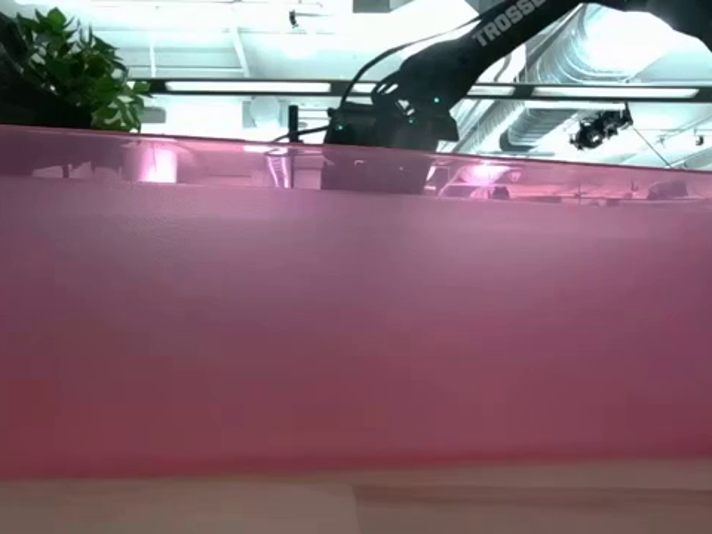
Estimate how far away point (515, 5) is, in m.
0.51
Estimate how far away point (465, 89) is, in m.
0.56
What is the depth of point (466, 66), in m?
0.52
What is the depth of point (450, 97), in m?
0.56
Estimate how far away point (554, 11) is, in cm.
50.5
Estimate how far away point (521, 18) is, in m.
0.50
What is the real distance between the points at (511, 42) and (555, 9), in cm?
5.0
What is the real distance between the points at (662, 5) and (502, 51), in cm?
14.6
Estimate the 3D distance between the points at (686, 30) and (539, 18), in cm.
13.3
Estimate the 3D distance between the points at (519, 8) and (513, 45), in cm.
3.8
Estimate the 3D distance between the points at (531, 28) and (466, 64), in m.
0.08
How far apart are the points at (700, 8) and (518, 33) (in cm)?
15.3
